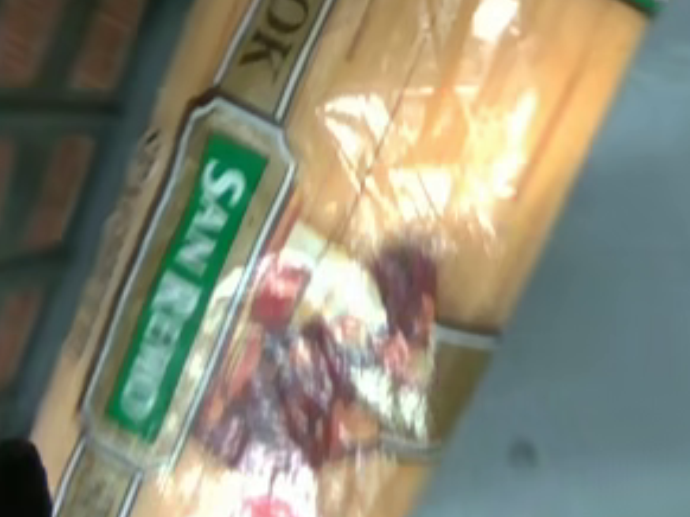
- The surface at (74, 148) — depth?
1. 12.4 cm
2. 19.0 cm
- 2. 19.0 cm
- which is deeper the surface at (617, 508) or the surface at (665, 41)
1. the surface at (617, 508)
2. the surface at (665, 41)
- 1. the surface at (617, 508)
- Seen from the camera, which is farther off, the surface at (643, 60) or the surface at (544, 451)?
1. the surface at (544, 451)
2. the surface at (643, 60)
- 1. the surface at (544, 451)
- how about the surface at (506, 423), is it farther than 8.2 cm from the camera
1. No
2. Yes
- 2. Yes
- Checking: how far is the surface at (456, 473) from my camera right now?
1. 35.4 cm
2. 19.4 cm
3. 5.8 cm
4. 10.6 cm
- 2. 19.4 cm
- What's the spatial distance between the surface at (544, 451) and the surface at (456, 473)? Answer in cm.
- 2.3 cm
